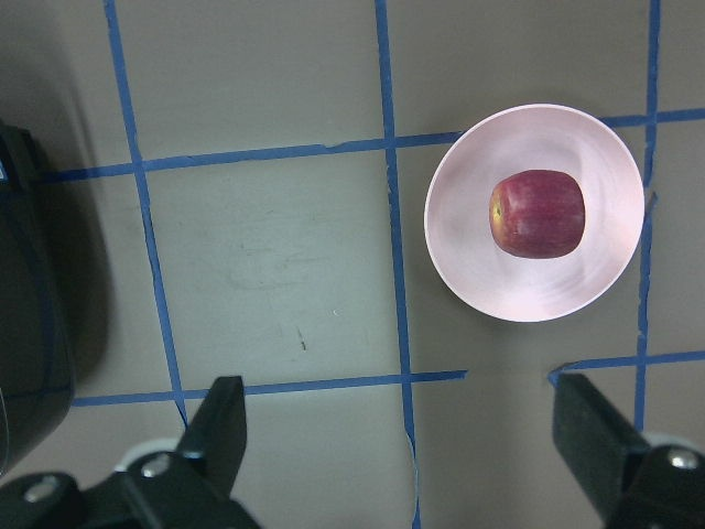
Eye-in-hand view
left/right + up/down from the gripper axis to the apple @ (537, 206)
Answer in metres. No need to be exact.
right by 0.12 metres and up by 0.03 metres
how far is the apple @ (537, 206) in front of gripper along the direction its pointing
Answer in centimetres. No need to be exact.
26 centimetres
